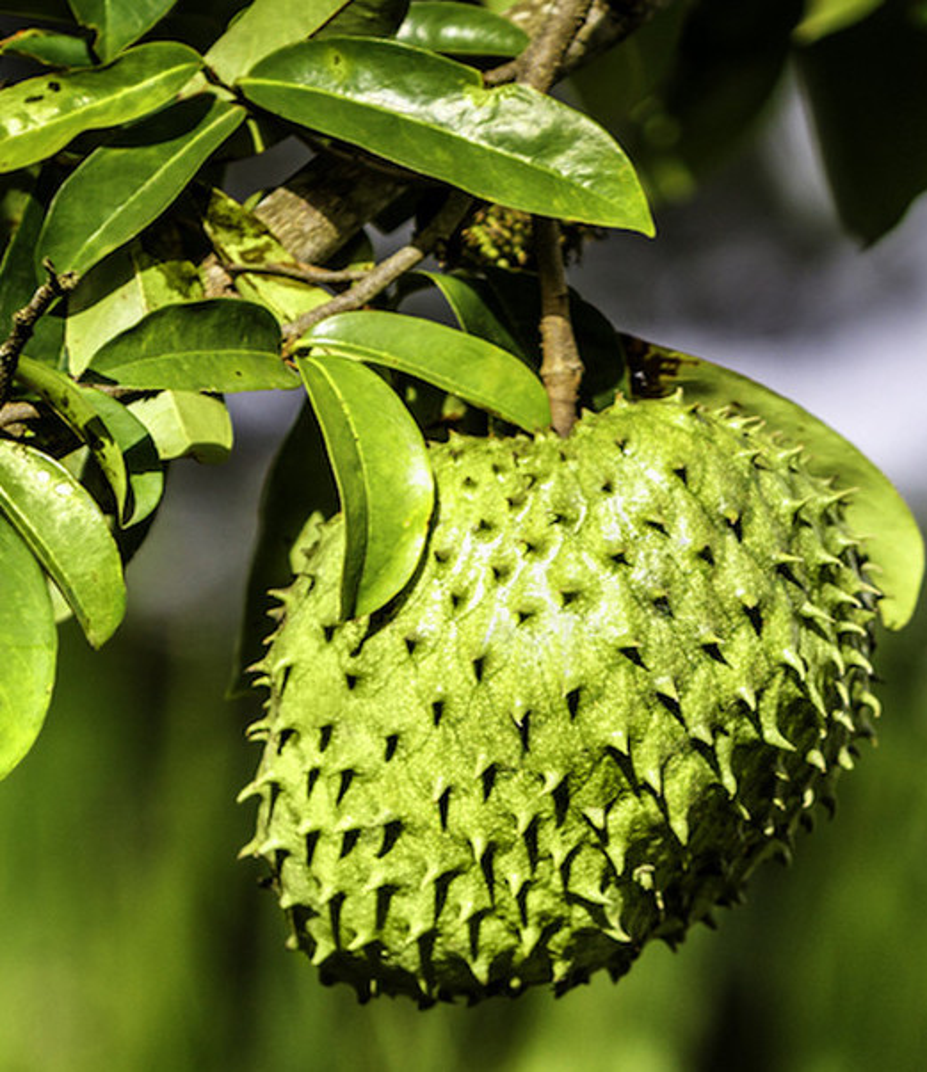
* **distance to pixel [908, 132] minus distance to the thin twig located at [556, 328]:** 149 mm
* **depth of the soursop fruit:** 418 mm
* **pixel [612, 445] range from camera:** 446 mm
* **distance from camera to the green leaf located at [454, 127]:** 427 mm
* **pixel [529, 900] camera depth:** 432 mm
